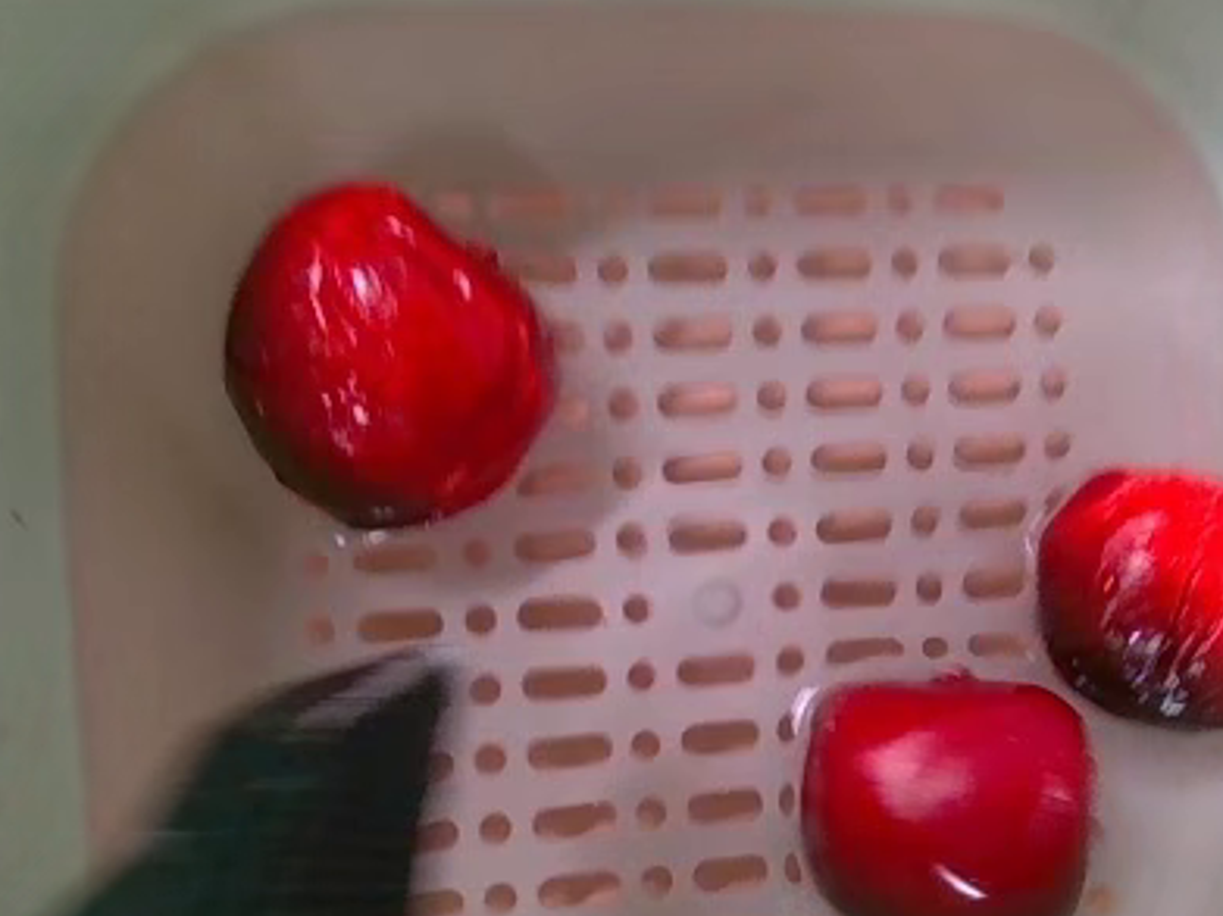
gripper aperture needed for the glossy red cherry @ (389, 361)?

3.2 cm

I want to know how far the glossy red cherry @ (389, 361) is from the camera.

11.7 cm

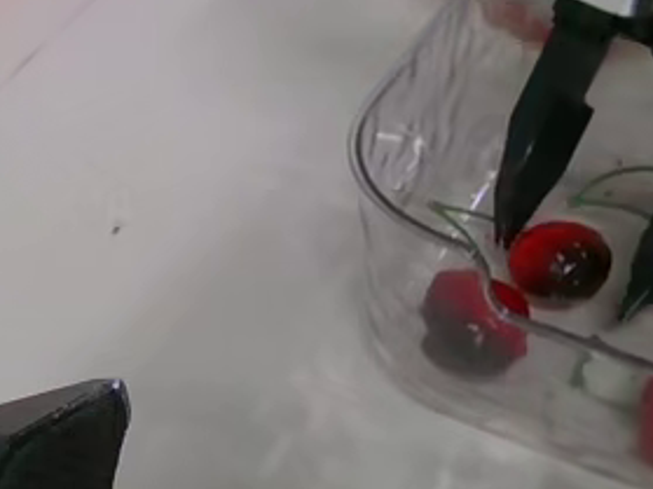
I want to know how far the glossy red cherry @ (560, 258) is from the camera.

28.2 cm

